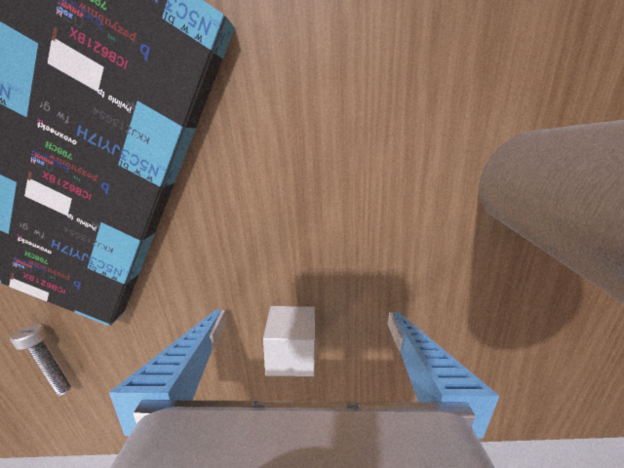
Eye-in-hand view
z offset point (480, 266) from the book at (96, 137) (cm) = 4
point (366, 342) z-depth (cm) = 18
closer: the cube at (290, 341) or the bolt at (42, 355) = cube
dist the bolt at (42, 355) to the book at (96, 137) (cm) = 16
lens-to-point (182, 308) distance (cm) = 17
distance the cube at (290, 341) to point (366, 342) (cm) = 6
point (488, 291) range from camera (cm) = 16
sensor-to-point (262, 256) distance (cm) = 15
